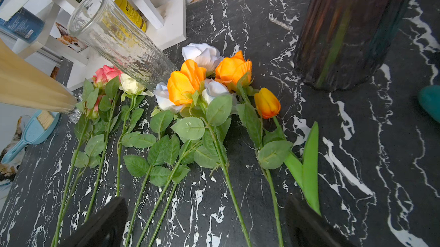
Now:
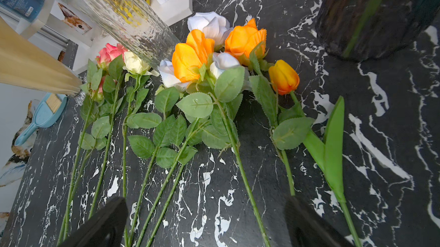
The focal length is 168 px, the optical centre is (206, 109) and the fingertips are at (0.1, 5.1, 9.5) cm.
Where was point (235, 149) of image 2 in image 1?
[225, 169]
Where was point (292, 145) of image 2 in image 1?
[275, 165]
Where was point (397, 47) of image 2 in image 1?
[359, 81]
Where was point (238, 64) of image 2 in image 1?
[227, 91]
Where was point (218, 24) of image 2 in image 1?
[209, 54]
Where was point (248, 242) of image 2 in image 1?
out of view
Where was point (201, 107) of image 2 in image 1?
[194, 130]
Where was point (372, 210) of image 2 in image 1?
[344, 224]
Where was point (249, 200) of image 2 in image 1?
[238, 217]
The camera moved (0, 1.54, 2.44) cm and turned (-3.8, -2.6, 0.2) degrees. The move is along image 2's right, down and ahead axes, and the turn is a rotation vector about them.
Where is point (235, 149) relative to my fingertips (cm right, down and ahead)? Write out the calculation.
Same point in image 1: (225, 169)
Lens distortion: small
With the camera's turn undone = (225, 169) rotated by (3.8, 2.6, -0.2) degrees = (232, 157)
Parallax in y = 157 − 149 = 8 px, too small to triangulate
Depth by eye ≈ 21.0 cm
Right of the camera ≈ 3.7 cm
Down from the camera ≈ 4.7 cm
From the fingertips = (right, down, depth) − fingertips = (3.7, 4.7, 21.0) − (0.1, 5.1, 9.5) = (3.6, -0.4, 11.5) cm
Between the fingers? no
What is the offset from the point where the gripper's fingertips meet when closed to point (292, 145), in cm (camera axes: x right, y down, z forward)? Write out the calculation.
Same point in image 1: (275, 165)
Lens distortion: small
With the camera's turn undone = (275, 165) rotated by (3.8, 2.6, -0.2) degrees = (283, 154)
Parallax in x = 283 − 292 = -9 px, too small to triangulate
Depth by eye ≈ 19.8 cm
Right of the camera ≈ 10.2 cm
Down from the camera ≈ 4.0 cm
From the fingertips = (right, down, depth) − fingertips = (10.2, 4.0, 19.8) − (0.1, 5.1, 9.5) = (10.1, -1.1, 10.3) cm
Between the fingers? no
